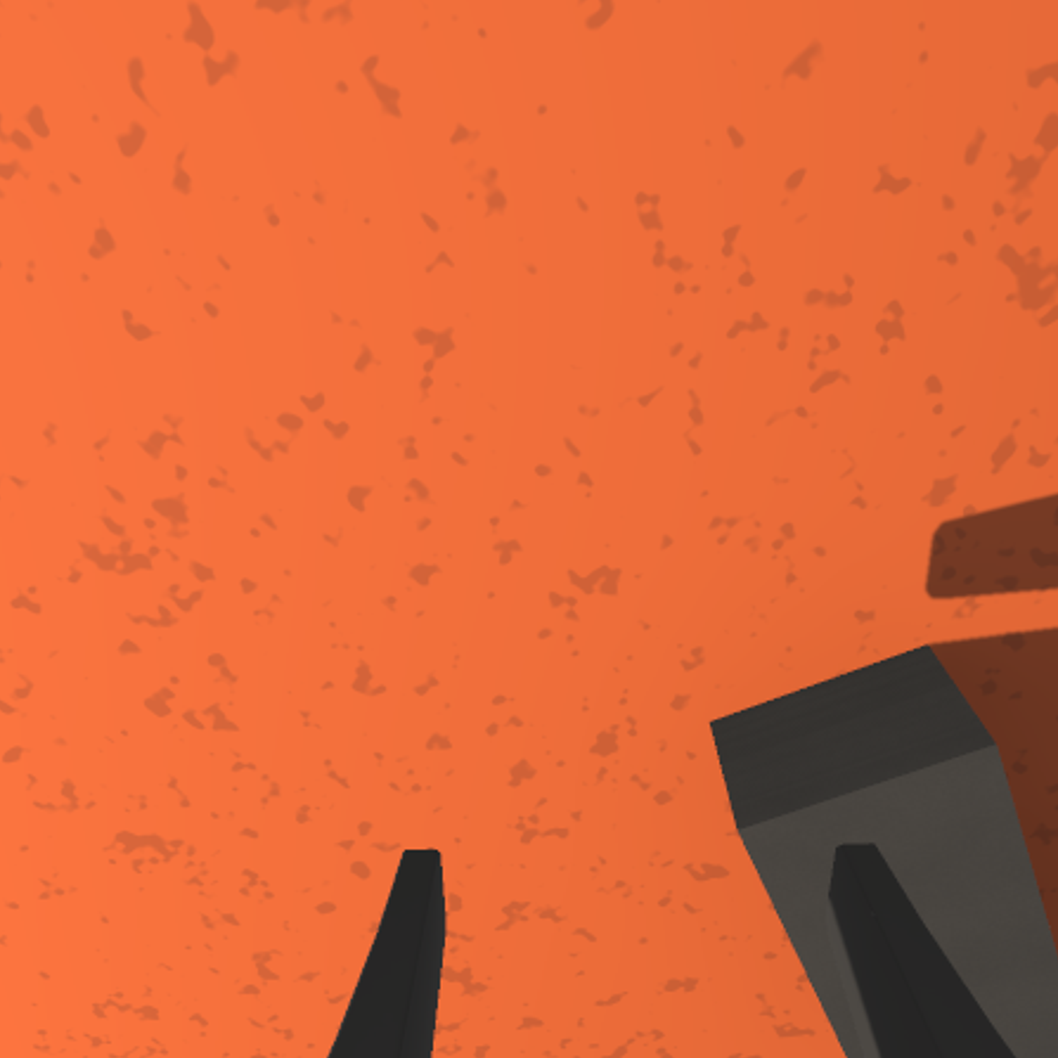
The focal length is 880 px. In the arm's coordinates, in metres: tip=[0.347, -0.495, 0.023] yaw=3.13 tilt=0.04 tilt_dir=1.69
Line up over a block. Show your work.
Block: pixel (931, 827)
Where the gripper would land: (608, 628)
Gap right in the picture ≈ 0.054 m
Gap up in the picture ≈ -0.022 m
Picture right, in the arm's axes = (cos(yaw), sin(yaw)) = (cos(3.13), sin(3.13)) = (-1.000, 0.012)
Picture up, in the arm's axes = (-sin(yaw), cos(yaw)) = (-0.012, -1.000)
Move = gap right × picture right + gap up × picture up = 0.054 × (-1.000, 0.012) + (-0.022) × (-0.012, -1.000) = (-0.054, 0.023) m
Target = tip + move = (0.347, -0.495) + (-0.054, 0.023) = (0.293, -0.472) m
Length of the move = √((-0.054)² + 0.023²) = 0.059 m
Lined up already (within 0.02 m)? 0.059 ≥ 0.02, so no
